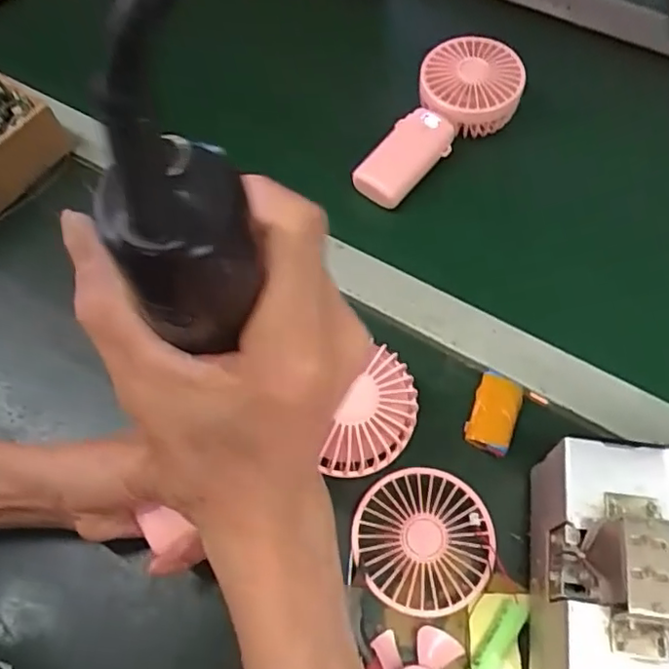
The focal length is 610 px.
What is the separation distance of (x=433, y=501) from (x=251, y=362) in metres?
0.251

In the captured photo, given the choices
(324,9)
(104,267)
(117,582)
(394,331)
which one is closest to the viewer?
(104,267)

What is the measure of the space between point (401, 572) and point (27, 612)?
0.754 feet

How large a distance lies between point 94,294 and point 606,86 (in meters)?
0.482

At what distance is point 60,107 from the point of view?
0.538 meters

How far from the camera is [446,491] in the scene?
1.299 ft

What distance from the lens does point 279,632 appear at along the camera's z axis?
0.229m

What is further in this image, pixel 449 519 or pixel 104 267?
pixel 449 519

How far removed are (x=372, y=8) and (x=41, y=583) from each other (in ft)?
2.276

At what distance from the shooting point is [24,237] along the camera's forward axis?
499 mm

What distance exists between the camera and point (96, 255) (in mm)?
176

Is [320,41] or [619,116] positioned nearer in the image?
[619,116]

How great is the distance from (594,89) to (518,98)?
0.200 feet

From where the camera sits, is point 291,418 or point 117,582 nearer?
point 291,418

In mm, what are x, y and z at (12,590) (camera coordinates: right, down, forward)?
(-199, 158, 375)

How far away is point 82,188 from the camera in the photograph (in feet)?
1.705

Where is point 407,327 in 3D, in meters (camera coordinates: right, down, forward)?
(0.054, -0.005, 0.455)

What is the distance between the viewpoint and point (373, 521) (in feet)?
1.280

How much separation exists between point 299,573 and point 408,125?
0.399 m

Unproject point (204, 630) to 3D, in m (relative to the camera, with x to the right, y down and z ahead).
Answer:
(-0.081, 0.184, 0.378)

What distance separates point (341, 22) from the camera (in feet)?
2.555

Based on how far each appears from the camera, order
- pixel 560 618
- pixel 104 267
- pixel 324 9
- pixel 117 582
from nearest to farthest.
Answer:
1. pixel 104 267
2. pixel 560 618
3. pixel 117 582
4. pixel 324 9

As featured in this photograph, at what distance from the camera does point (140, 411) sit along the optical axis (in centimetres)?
19.9
